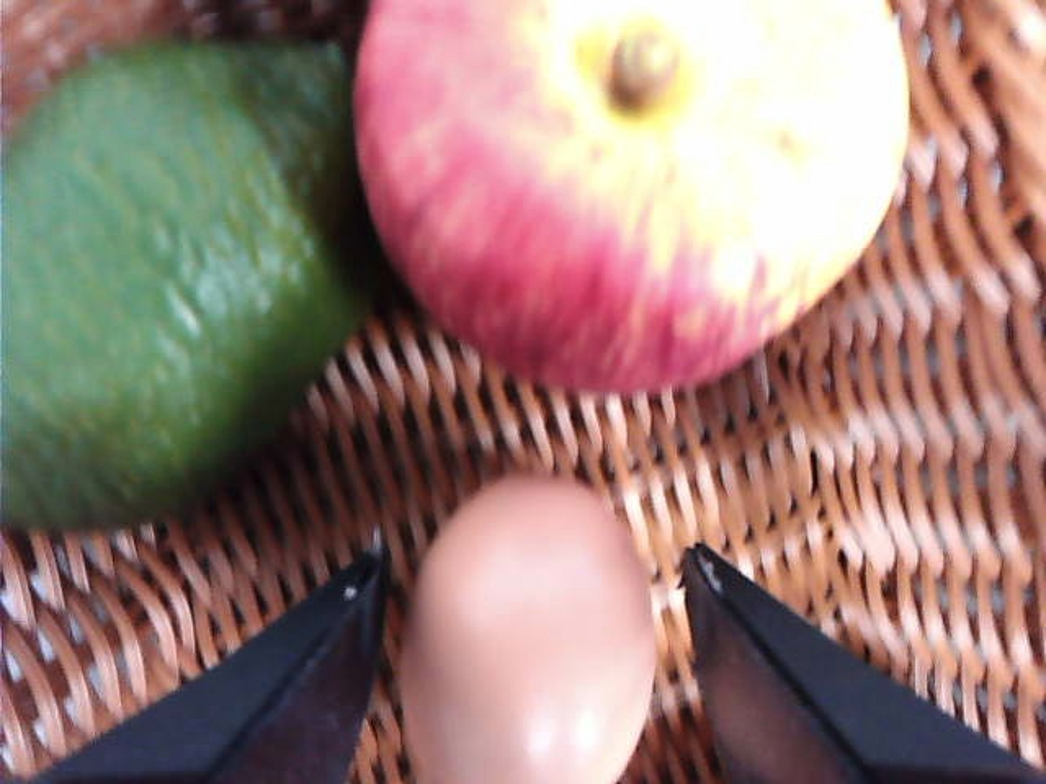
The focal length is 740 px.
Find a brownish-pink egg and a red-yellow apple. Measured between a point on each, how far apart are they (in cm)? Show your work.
Brownish-pink egg: at (528, 637), depth ≈ 11.1 cm
Red-yellow apple: at (628, 172), depth ≈ 7.7 cm
Offset across the image ≈ 6.1 cm
Depth offset = 11.1 − 7.7 = 3.4 cm
Distance = √(offset across the image² + depth offset²) = √(6.1² + 3.4²) = 7.0 cm
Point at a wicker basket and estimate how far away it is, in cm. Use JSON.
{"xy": [850, 474], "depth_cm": 14.1}
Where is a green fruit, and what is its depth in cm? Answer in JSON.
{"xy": [149, 280], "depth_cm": 9.3}
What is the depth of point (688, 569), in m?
0.118
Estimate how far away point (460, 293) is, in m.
0.087
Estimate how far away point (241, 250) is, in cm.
9.8
